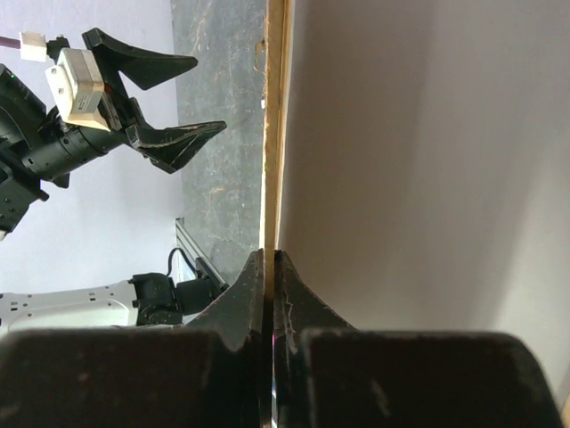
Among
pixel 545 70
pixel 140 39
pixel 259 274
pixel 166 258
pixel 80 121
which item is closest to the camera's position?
pixel 259 274

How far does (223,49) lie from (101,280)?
0.677 metres

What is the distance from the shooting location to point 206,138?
17.49 inches

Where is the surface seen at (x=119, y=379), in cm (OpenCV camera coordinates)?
(-1.3, 1.3, 3.1)

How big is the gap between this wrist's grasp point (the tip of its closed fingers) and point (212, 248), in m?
0.580

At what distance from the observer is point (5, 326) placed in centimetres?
52.4

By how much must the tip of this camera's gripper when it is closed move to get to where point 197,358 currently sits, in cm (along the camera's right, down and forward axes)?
(-0.2, -0.5, -11.7)

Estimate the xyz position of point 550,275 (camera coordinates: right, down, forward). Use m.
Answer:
(0.130, 0.030, 0.191)

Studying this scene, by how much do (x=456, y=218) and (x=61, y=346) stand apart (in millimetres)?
234

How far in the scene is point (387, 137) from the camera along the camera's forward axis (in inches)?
10.50

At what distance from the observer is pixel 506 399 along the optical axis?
0.030m

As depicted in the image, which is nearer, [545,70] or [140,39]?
[545,70]

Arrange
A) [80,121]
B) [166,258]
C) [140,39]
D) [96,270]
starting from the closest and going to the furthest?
[80,121] < [140,39] < [96,270] < [166,258]

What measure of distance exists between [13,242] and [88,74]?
2.277 ft

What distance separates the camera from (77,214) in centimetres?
86.9

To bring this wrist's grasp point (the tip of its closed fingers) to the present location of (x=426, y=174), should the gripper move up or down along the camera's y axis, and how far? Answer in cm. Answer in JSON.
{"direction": "up", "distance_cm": 4.2}

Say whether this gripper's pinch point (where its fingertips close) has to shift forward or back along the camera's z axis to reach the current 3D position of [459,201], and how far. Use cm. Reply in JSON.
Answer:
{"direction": "forward", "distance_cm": 8.0}

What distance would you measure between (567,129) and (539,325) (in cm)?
9.8

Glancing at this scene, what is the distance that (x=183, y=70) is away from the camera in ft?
1.518

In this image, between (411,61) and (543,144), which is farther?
(411,61)

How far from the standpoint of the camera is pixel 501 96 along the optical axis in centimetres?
20.0

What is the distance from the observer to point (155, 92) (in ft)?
2.841

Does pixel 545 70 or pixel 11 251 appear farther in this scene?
pixel 11 251

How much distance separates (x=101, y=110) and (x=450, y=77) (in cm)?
30.7

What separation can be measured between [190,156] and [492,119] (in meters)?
0.327

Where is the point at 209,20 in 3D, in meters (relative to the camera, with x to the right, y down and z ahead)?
(-0.113, -0.289, 0.570)

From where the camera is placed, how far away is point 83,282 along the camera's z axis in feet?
3.032
